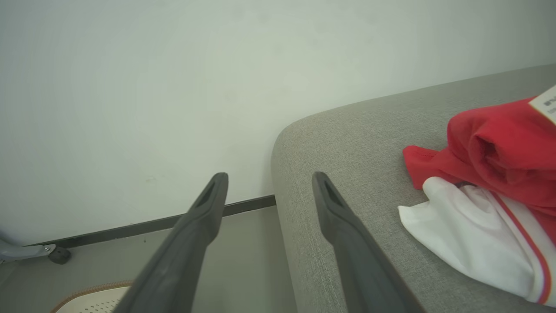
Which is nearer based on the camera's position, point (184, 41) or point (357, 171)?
point (357, 171)

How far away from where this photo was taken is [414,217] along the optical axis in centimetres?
19.3

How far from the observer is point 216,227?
3.61 inches

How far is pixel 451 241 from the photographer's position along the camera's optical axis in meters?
0.161

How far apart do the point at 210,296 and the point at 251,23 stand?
0.616 metres

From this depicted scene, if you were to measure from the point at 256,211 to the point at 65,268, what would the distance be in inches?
25.87

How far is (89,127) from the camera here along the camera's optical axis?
512 mm

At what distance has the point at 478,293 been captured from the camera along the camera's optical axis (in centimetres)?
14.6

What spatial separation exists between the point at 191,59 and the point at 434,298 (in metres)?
0.524

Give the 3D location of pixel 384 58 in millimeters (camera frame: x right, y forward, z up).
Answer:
(223, 449, 242)

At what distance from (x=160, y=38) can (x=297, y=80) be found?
284mm

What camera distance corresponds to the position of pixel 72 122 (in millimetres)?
501

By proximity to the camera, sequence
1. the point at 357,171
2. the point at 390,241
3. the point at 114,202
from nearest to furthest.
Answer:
the point at 390,241
the point at 357,171
the point at 114,202

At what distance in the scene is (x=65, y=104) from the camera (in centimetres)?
47.4

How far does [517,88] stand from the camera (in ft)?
1.125

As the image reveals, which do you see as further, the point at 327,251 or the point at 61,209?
the point at 61,209

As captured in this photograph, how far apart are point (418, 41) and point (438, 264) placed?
0.459 m

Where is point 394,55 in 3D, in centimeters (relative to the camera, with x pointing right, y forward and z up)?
(24.3, 44.5, 24.8)

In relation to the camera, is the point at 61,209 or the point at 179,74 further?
the point at 61,209

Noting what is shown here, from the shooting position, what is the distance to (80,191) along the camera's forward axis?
630mm

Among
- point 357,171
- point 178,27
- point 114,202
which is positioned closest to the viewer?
point 357,171

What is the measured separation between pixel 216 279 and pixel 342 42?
0.627 m

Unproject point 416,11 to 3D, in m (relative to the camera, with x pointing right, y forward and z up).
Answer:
(0.263, 0.395, 0.310)
